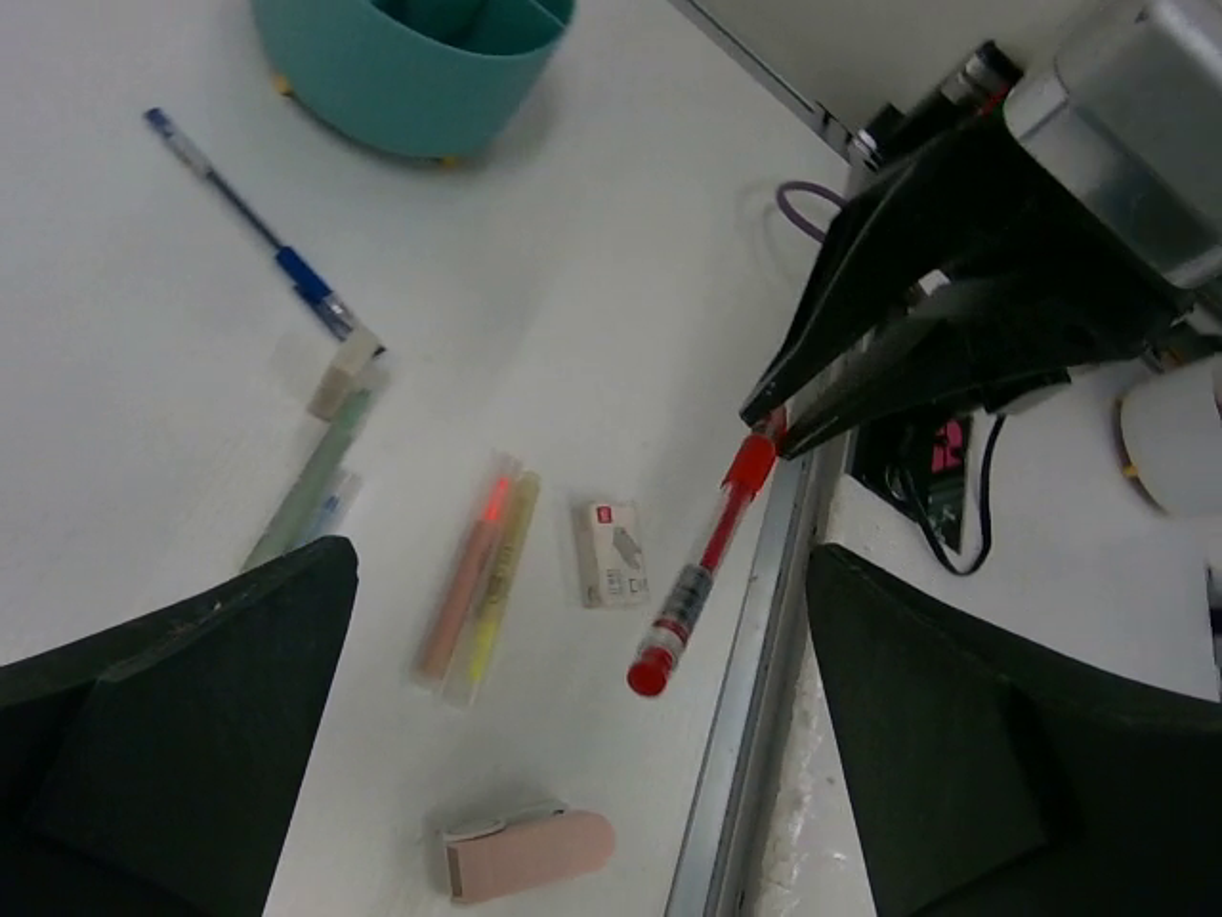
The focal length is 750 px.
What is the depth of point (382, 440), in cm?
35.2
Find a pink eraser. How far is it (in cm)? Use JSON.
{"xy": [526, 854], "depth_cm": 29.4}
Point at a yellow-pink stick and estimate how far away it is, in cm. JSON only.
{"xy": [478, 574], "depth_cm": 34.9}
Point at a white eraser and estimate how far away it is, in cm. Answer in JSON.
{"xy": [611, 551], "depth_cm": 38.0}
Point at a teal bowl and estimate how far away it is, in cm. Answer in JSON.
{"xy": [411, 67], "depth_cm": 33.2}
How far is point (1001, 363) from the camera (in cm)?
19.0
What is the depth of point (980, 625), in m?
0.100
